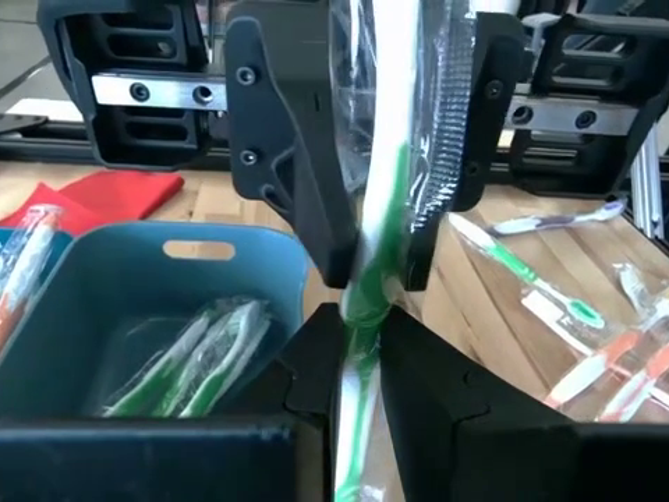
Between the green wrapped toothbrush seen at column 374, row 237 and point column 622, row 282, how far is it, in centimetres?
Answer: 43.1 centimetres
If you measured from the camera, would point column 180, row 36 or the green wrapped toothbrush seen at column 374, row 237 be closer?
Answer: the green wrapped toothbrush seen at column 374, row 237
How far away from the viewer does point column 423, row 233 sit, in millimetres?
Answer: 94 millimetres
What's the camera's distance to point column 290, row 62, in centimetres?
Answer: 11.5 centimetres
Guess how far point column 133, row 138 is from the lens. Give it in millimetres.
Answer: 161 millimetres
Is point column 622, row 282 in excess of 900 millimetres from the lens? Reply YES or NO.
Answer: NO
